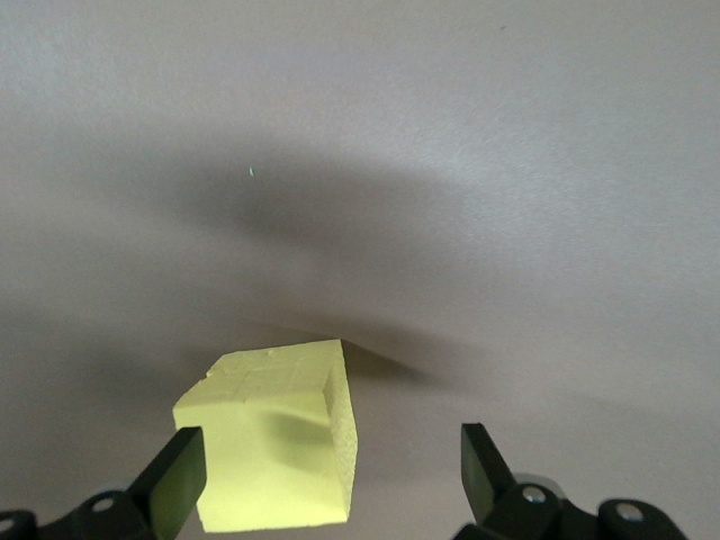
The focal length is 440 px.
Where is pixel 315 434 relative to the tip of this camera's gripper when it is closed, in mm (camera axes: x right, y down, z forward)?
(-7, 2, 1)

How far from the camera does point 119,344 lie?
22.7 centimetres

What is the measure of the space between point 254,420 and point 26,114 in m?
0.183

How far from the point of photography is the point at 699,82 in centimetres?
18.2

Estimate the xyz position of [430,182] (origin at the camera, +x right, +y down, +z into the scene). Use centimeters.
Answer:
(3.1, -4.1, 19.9)

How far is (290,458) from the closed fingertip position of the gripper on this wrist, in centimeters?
2.2

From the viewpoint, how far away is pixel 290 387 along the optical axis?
171mm

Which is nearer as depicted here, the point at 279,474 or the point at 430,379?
the point at 279,474

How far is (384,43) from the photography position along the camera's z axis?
0.188 metres

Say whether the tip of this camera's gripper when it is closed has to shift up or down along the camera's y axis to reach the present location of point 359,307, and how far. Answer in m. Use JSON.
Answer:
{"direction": "up", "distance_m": 0.042}

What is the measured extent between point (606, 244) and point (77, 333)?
0.879 ft

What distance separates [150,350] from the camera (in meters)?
0.226

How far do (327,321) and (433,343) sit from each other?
53 mm

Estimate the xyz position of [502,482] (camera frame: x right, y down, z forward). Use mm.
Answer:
(37, 55, 113)

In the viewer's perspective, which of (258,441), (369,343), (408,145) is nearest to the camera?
(258,441)

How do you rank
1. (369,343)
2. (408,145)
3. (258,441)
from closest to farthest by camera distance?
1. (258,441)
2. (408,145)
3. (369,343)

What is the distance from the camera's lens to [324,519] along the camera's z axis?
170mm

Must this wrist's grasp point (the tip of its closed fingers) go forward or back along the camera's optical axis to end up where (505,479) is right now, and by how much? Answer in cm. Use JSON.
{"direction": "back", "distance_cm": 5.0}

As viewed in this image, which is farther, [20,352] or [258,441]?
[20,352]

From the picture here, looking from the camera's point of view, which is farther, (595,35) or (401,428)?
(401,428)

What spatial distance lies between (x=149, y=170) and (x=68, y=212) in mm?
49

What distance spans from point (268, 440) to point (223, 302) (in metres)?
0.078

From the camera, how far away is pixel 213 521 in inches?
6.93

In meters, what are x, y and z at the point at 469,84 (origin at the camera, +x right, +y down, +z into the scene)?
(0.047, -0.082, 0.189)

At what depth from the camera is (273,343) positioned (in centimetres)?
22.0

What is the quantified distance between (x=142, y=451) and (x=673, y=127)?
307mm

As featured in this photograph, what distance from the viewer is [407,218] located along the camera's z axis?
0.665 feet
